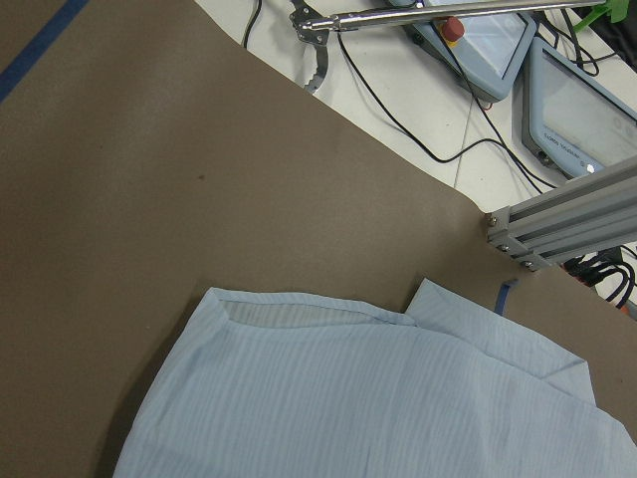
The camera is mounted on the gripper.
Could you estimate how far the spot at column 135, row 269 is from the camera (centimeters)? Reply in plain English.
Around 26.8cm.

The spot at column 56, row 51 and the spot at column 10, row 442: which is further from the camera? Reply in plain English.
The spot at column 56, row 51 is deeper.

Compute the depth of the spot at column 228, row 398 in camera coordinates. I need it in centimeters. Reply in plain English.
Looks like 27.2cm.

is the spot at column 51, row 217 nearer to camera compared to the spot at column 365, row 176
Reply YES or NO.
YES

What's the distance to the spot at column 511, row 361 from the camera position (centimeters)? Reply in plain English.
The spot at column 511, row 361 sits about 39.6cm away.

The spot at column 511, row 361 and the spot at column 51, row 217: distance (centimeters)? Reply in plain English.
36.1cm

